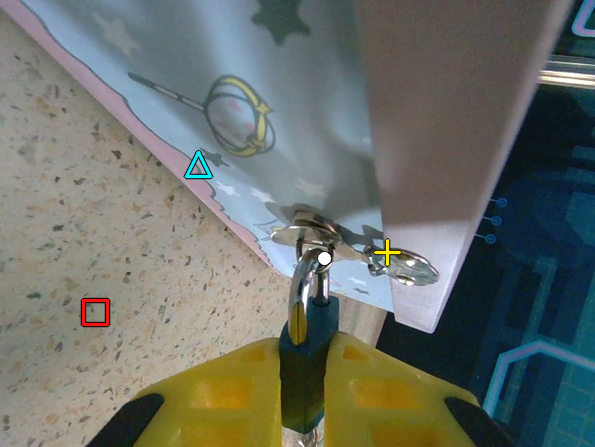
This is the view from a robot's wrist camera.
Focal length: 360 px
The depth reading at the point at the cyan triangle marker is 8.8cm.
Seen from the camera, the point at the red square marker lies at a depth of 9.5cm.
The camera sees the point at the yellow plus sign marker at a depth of 8.1cm.
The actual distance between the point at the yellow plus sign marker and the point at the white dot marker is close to 1.5cm.
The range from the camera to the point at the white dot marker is 8.8cm.
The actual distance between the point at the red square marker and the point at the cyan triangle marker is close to 4.9cm.
